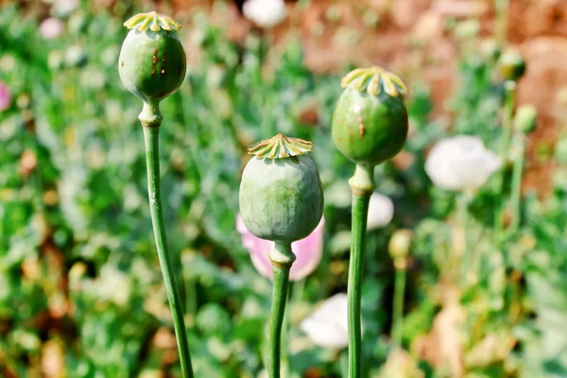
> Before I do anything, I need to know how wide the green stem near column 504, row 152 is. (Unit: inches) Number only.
0.3
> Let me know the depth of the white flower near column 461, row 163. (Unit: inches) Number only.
38.0
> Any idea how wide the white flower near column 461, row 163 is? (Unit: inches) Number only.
3.0
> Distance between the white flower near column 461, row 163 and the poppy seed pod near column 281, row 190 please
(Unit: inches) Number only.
20.7
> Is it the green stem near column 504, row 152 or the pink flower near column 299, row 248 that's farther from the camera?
green stem
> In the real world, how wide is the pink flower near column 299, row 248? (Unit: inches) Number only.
2.4
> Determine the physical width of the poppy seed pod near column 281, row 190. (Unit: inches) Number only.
1.6
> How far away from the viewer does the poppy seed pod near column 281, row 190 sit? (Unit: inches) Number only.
18.7
